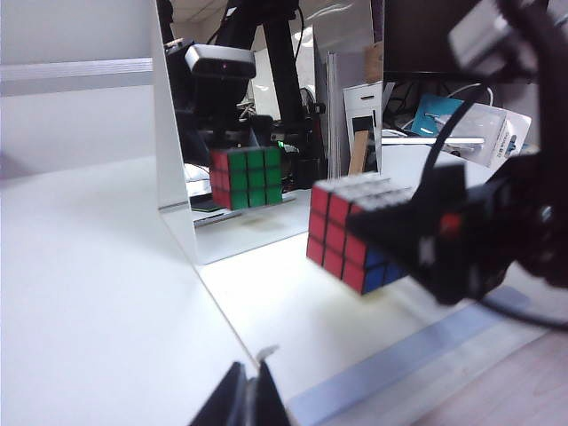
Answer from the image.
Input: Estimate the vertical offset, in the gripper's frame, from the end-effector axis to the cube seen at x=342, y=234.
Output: 5.7 centimetres down
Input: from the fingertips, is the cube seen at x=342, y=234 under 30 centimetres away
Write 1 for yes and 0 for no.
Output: 1
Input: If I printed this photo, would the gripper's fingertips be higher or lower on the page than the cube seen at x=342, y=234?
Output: lower
